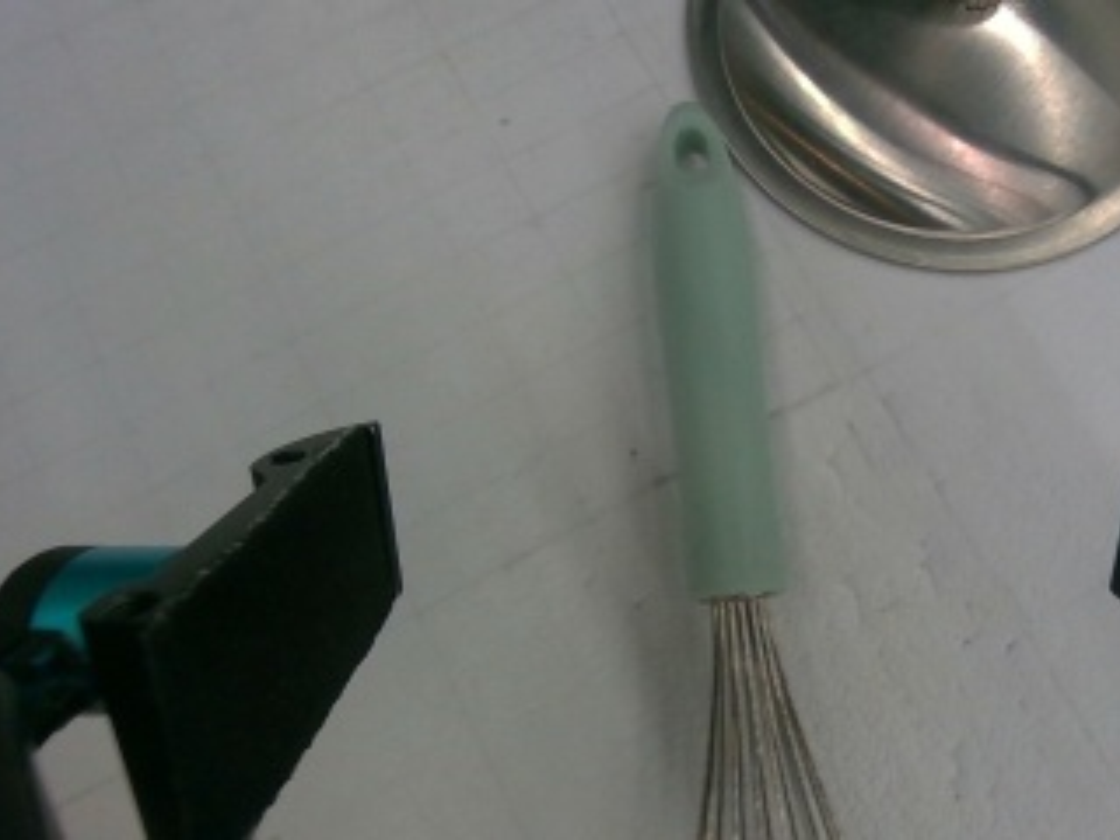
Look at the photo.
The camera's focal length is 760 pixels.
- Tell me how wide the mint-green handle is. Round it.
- Roughly 2cm
